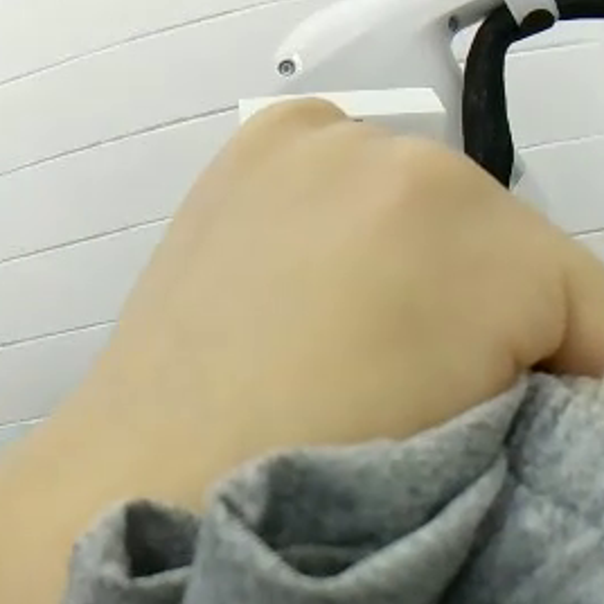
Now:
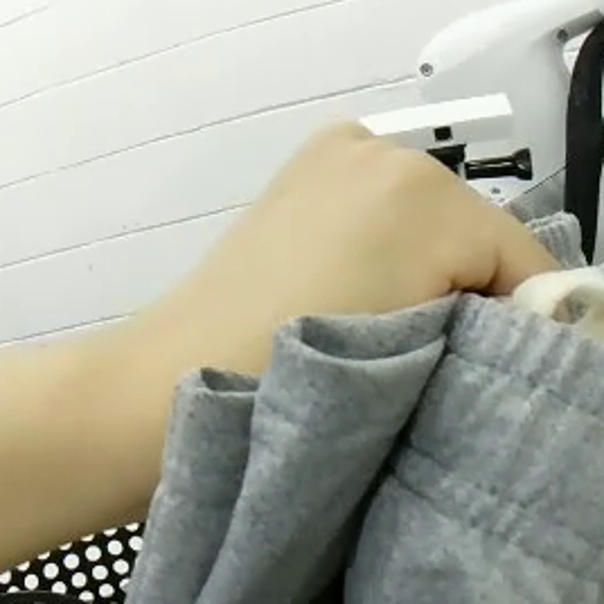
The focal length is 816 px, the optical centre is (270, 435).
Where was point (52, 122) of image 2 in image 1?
out of view
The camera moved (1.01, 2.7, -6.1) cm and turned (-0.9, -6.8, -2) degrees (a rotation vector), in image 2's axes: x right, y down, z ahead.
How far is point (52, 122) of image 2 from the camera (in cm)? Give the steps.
Same point in image 1: out of view, so can't triangulate
Estimated depth ≈ 179.5 cm
